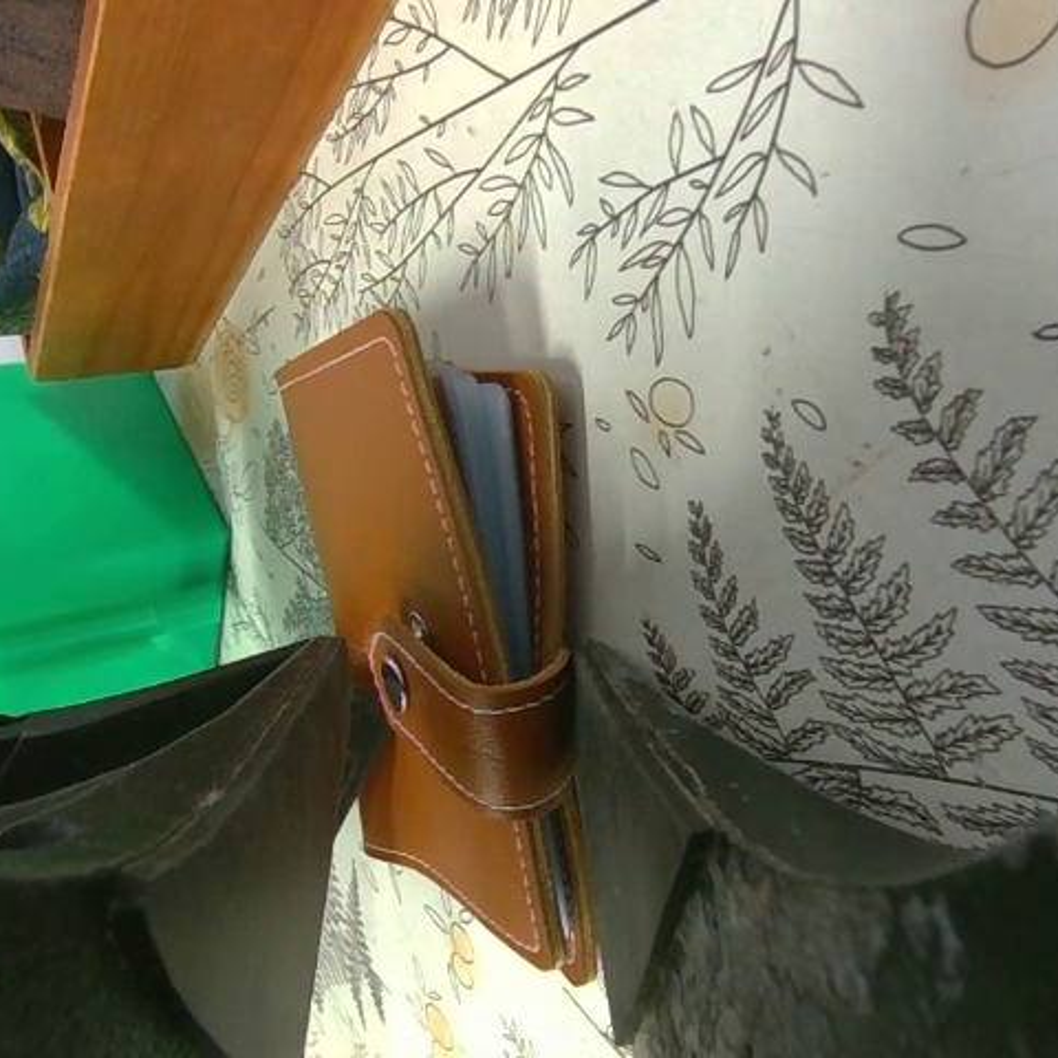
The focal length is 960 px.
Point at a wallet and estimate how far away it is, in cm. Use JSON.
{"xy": [452, 629], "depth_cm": 14.9}
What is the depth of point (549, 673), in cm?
13.9
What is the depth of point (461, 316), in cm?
16.5
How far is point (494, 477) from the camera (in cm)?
14.5
